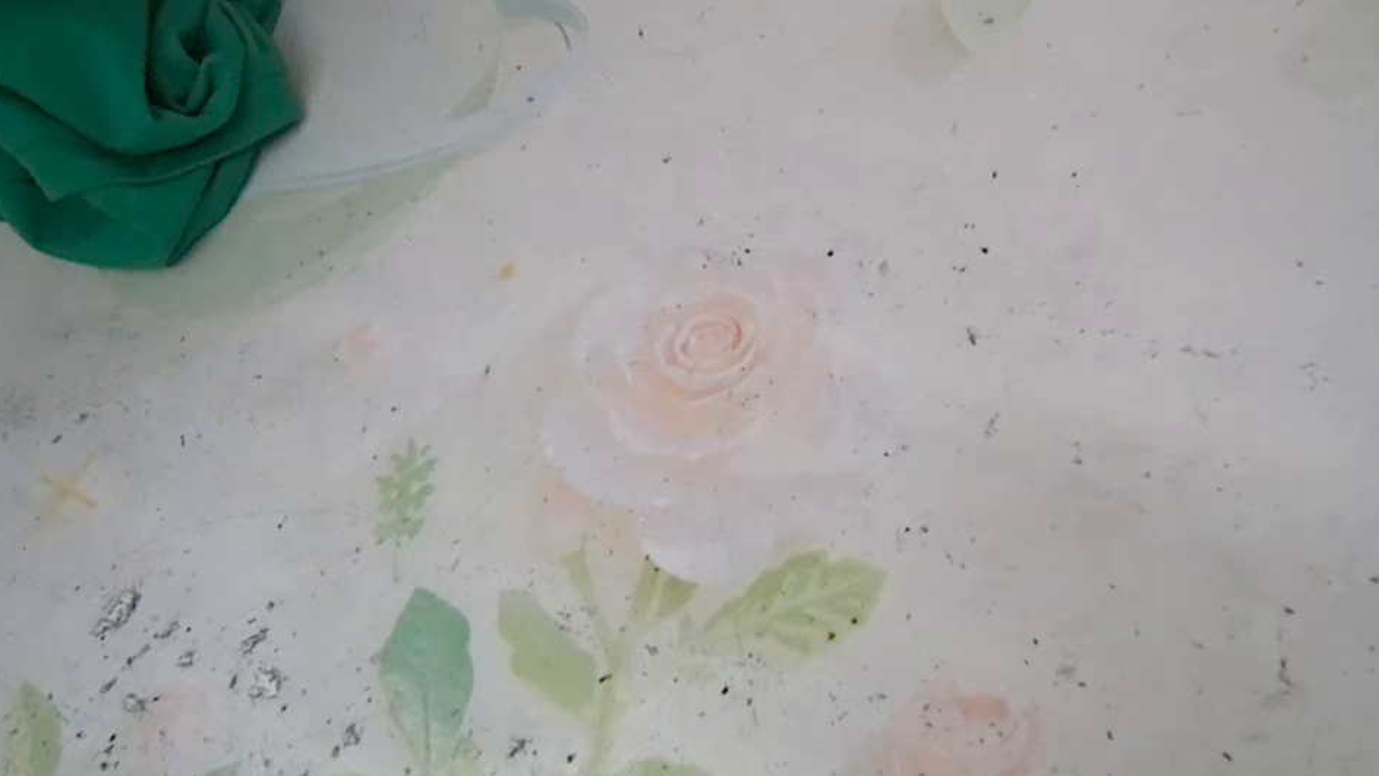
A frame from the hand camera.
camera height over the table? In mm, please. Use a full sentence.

The lens's height over the table is 266 millimeters.

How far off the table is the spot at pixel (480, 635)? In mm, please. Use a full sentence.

Relative to the table, the height of the spot at pixel (480, 635) is 0 millimeters.

